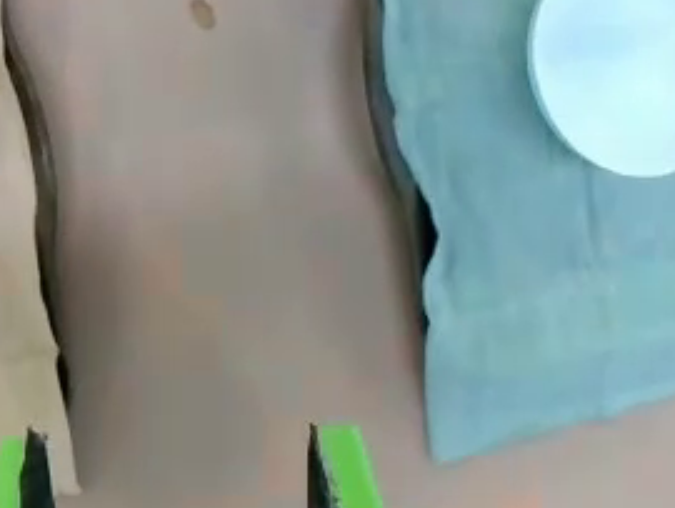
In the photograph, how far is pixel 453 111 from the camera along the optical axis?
1.481 feet

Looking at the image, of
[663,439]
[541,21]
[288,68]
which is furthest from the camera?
[663,439]

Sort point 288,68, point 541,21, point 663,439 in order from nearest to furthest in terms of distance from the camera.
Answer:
point 541,21
point 288,68
point 663,439

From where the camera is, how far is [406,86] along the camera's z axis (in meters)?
0.44

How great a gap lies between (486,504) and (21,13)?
1.196ft

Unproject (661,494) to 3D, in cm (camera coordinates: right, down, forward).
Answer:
(19.8, 14.5, 51.6)

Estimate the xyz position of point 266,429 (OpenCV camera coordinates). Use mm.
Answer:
(-37, 93, 473)

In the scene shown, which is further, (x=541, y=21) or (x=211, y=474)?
(x=211, y=474)

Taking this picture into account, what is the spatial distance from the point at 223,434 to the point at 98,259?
0.11 m

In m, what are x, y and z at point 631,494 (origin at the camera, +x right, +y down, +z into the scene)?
(0.177, 0.142, 0.513)

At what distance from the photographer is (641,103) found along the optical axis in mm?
415

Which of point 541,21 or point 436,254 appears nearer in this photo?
point 541,21

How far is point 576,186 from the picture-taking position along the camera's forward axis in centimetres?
46.9

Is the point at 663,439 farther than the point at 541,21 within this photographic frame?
Yes

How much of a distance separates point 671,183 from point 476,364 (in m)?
0.15

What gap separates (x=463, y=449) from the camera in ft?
1.61

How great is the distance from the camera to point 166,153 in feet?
1.46

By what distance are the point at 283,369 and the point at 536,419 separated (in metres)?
0.14

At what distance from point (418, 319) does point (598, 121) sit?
0.14 m

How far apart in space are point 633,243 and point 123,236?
271 mm

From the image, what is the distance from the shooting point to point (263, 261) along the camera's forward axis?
1.507 ft

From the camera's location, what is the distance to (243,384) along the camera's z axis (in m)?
0.47

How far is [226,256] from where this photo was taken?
45.6cm
